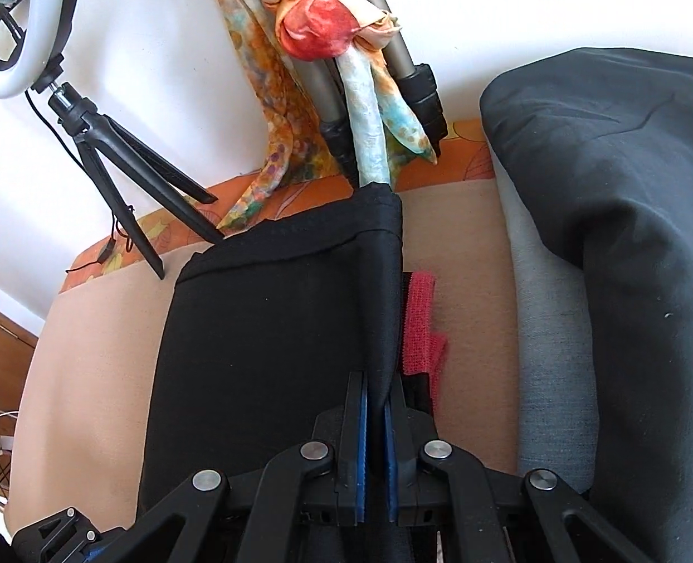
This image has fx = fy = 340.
1. Between the point at <383, 329> and the point at <355, 268>, how much farther out is the latter? Use a full sentence.
Along the viewing axis, the point at <355, 268> lies beyond the point at <383, 329> by 0.027 m.
2. What distance separates the point at <328, 52> from the camera? Tell me briefly.
The depth of the point at <328, 52> is 0.128 m.
3. Identify whichever of the point at <443, 20> and the point at <288, 383> lies farther from the camera. Use a full sentence.
Of the point at <443, 20> and the point at <288, 383>, the more distant from the viewpoint is the point at <443, 20>.
4. Estimate the camera's range to the point at <313, 63>. Tell me briefly.
The point at <313, 63> is at a depth of 0.156 m.
5. Find the distance between the point at <307, 261> and the camera. Use a full sentence.
The z-distance from the camera to the point at <307, 261> is 0.169 m.
